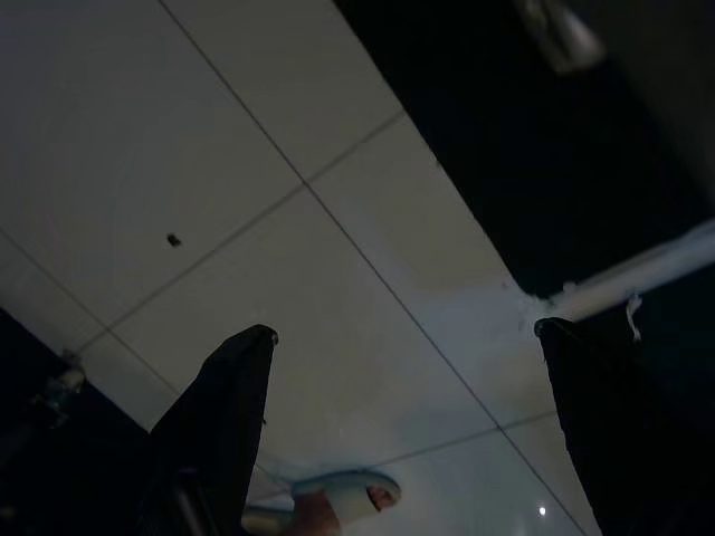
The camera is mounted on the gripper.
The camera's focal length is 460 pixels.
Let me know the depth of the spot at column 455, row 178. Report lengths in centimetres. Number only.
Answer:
63.4
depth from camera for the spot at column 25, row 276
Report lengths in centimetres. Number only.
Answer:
92.7
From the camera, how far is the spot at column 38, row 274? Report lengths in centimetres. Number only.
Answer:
91.9
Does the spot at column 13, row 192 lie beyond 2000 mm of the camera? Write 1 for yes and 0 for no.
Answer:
0
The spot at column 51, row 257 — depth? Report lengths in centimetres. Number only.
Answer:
88.6
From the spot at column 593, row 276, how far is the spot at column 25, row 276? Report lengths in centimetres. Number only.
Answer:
106.0
